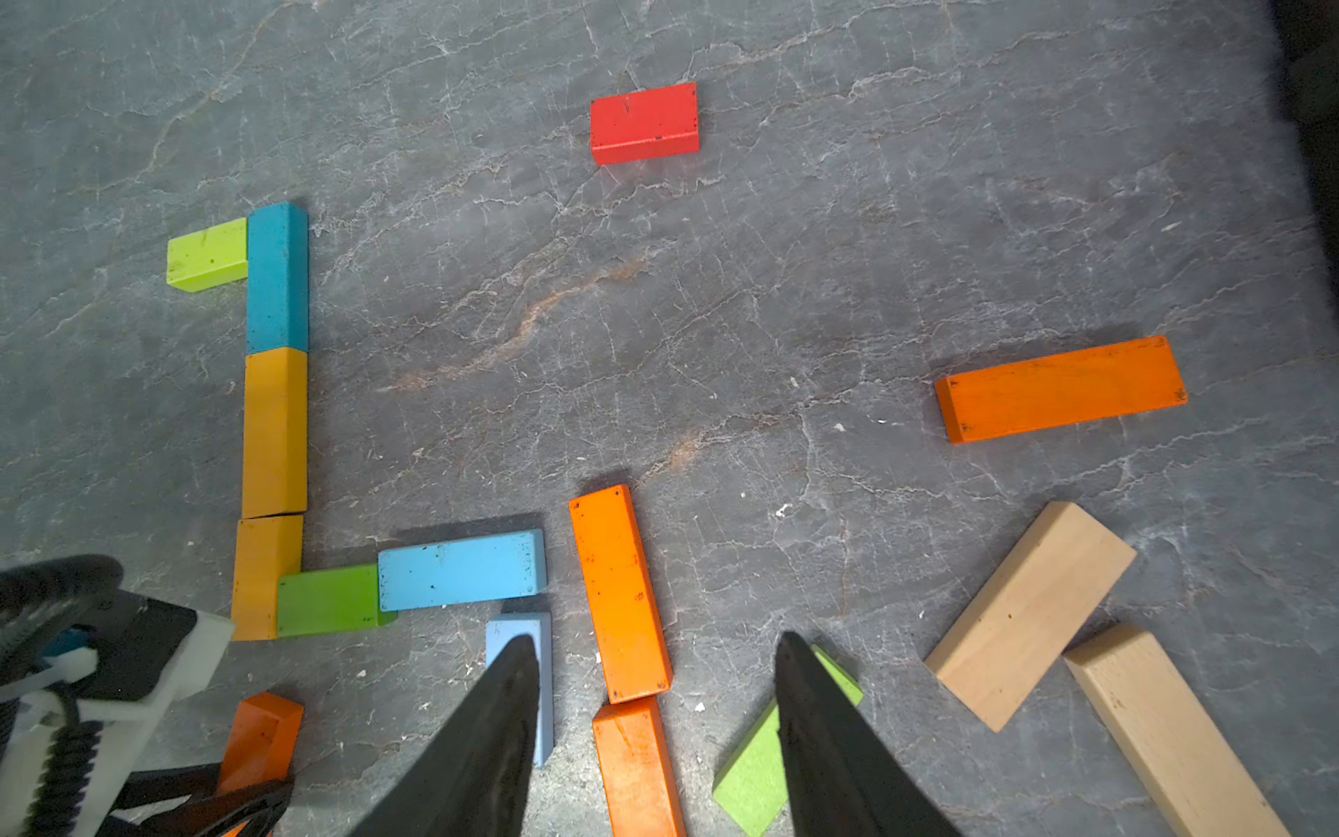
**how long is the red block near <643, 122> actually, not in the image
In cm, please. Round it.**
Somewhere around 6 cm.

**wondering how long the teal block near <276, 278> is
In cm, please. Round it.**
around 9 cm

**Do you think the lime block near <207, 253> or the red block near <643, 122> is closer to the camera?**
The red block is nearer the lens.

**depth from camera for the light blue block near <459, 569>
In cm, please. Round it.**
Depth: 24 cm.

